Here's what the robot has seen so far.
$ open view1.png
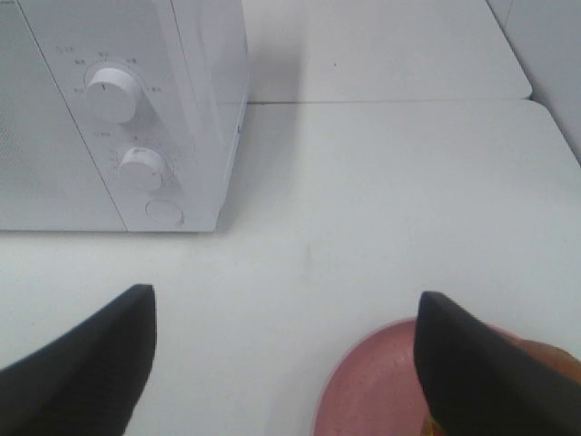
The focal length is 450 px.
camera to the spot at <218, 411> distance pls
356 mm

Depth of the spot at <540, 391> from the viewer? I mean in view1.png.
72 mm

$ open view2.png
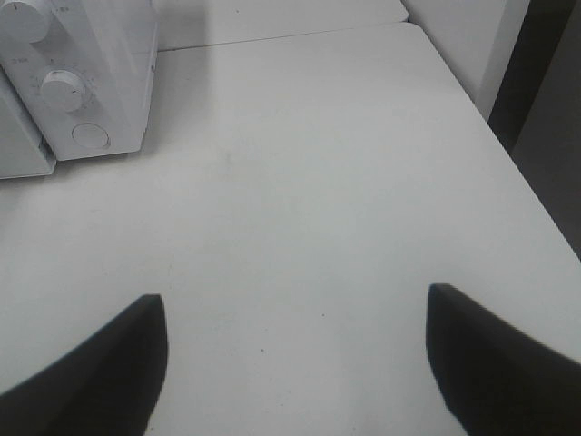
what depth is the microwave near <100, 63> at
430 mm

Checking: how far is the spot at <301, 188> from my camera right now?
477 mm

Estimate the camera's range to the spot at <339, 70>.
619 mm

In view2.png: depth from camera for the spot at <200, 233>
445 mm

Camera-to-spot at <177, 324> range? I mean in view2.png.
384 mm

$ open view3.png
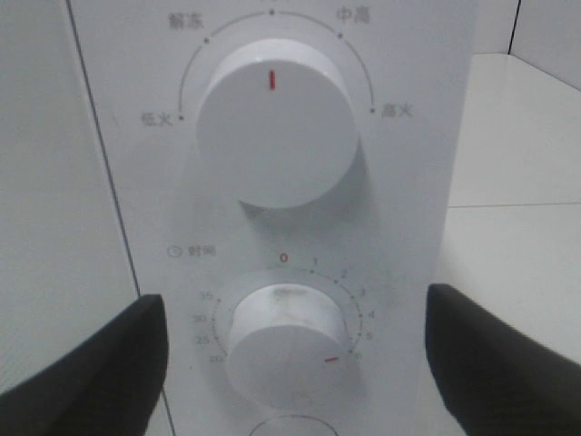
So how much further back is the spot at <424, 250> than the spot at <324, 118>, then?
37 mm

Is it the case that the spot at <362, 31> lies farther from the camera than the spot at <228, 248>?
nope

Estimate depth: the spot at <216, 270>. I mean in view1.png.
448 mm

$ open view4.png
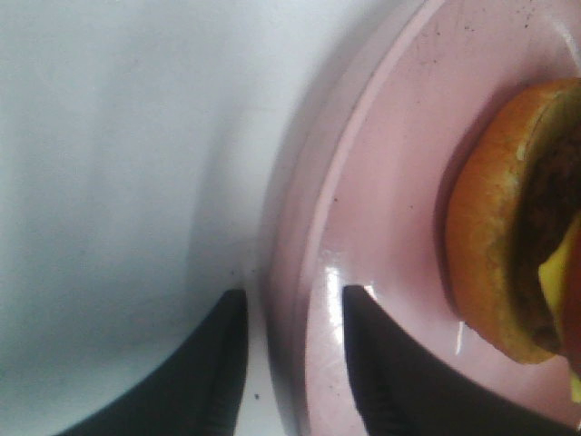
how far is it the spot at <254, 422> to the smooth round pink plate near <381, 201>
78 mm

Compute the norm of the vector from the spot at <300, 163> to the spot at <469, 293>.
75 mm

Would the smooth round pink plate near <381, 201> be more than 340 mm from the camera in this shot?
nope

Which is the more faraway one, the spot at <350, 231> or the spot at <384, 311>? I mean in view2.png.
the spot at <350, 231>

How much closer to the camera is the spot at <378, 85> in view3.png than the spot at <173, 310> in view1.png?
311 mm

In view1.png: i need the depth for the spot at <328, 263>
436 mm

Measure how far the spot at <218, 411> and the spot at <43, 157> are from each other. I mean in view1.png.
258 mm

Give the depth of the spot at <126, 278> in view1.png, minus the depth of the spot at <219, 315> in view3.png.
307 mm

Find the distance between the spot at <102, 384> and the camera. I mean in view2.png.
81 mm

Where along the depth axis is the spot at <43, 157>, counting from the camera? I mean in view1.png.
393 mm

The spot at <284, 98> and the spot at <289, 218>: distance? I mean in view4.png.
33 mm

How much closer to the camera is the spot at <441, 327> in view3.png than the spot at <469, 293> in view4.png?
44 mm

